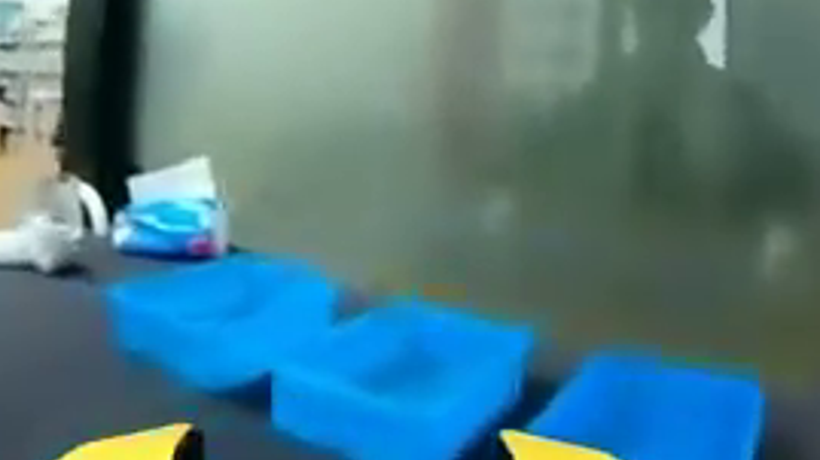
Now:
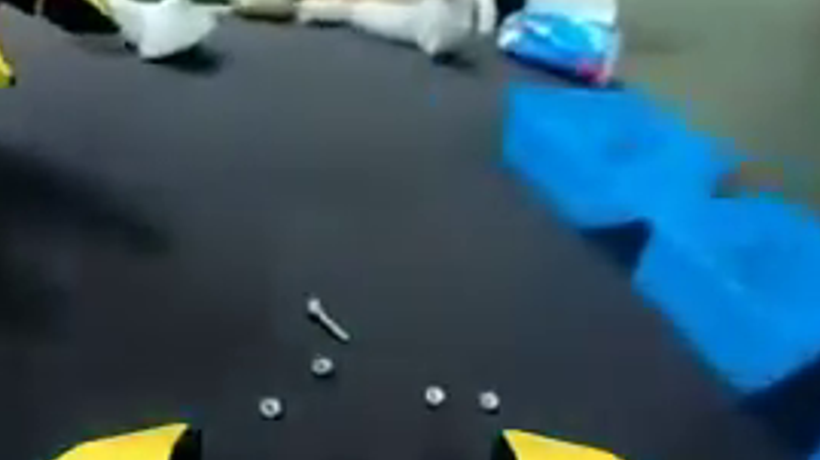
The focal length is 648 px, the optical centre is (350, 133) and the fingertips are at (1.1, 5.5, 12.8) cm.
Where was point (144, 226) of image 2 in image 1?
out of view
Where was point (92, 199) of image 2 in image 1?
out of view
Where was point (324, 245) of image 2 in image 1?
out of view
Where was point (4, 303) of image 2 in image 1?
out of view
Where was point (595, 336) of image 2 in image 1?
out of view
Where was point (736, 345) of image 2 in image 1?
[392, 450]
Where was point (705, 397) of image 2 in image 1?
out of view
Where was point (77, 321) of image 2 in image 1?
out of view
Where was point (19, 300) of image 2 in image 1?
out of view
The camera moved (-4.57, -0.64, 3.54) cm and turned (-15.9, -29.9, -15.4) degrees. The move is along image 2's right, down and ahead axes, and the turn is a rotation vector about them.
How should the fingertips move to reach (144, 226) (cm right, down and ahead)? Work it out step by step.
In image 1: out of view, so can't triangulate
Depth: about 33.0 cm
Right of the camera: about -11.0 cm
Down from the camera: about 5.0 cm
Offset = (right, down, depth) - fingertips = (-11.0, 5.0, 33.0) - (1.1, 5.5, 12.8) = (-12.1, -0.5, 20.2) cm
Between the fingers? no
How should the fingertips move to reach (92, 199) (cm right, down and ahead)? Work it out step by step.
In image 1: out of view, so can't triangulate
Depth: about 34.1 cm
Right of the camera: about -14.4 cm
Down from the camera: about 3.7 cm
Offset = (right, down, depth) - fingertips = (-14.4, 3.7, 34.1) - (1.1, 5.5, 12.8) = (-15.5, -1.8, 21.3) cm
Between the fingers? no
